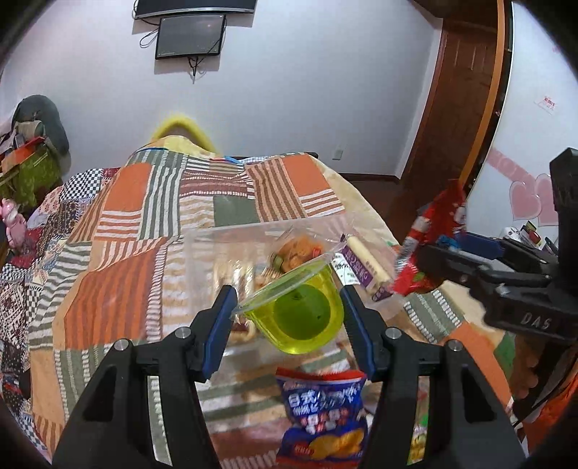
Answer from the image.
Which one is more in the foreground, pixel <397, 340> or pixel <125, 229>? Answer: Pixel <397, 340> is closest.
Which one is more in the foreground, pixel <417, 164> or pixel <216, 134>? Answer: Pixel <216, 134> is closest.
Which one is more in the foreground, pixel <149, 103> or pixel <275, 107>? Answer: Pixel <149, 103> is closest.
Compute the depth of pixel <249, 61> in camera coordinates. Answer: That's 104.7 cm.
Pixel <275, 107> from pixel <249, 61>, distance? Answer: My estimate is 38.0 cm.
